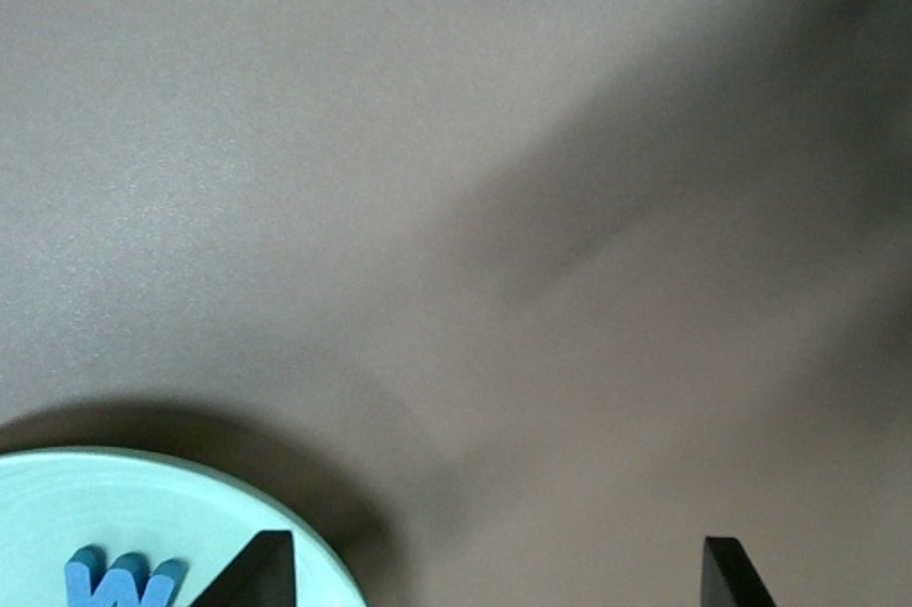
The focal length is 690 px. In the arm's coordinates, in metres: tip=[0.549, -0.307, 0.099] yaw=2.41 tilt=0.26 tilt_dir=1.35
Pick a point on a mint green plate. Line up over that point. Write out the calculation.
Mint green plate: pixel (41, 506)
Spot straight below the gripper: (481, 388)
Gap right in the image ≈ -0.163 m
Gap up in the image ≈ -0.034 m
Image right, in the arm's axes = (cos(yaw), sin(yaw)) = (cos(2.41), sin(2.41)) = (-0.744, 0.668)
Image up, in the arm's axes = (-sin(yaw), cos(yaw)) = (-0.668, -0.744)
Move = gap right × image right + gap up × image up = -0.163 × (-0.744, 0.668) + (-0.034) × (-0.668, -0.744) = (0.144, -0.084) m
Goal = tip + move = (0.549, -0.307) + (0.144, -0.084) = (0.693, -0.391) m
Distance to move = √(0.144² + (-0.084)²) = 0.167 m
Lined up already (within 0.02 m)? 0.167 ≥ 0.02, so no
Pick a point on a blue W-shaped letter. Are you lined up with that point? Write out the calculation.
Blue W-shaped letter: pixel (97, 588)
Spot straight below the gripper: (481, 388)
Gap right in the image ≈ -0.150 m
Gap up in the image ≈ -0.068 m
Image right, in the arm's axes = (cos(yaw), sin(yaw)) = (cos(2.41), sin(2.41)) = (-0.744, 0.668)
Image up, in the arm's axes = (-sin(yaw), cos(yaw)) = (-0.668, -0.744)
Move = gap right × image right + gap up × image up = -0.150 × (-0.744, 0.668) + (-0.068) × (-0.668, -0.744) = (0.157, -0.050) m
Goal = tip + move = (0.549, -0.307) + (0.157, -0.050) = (0.706, -0.357) m
Distance to move = √(0.157² + (-0.050)²) = 0.165 m
Lined up (within 0.02 m)? 0.165 ≥ 0.02, so no
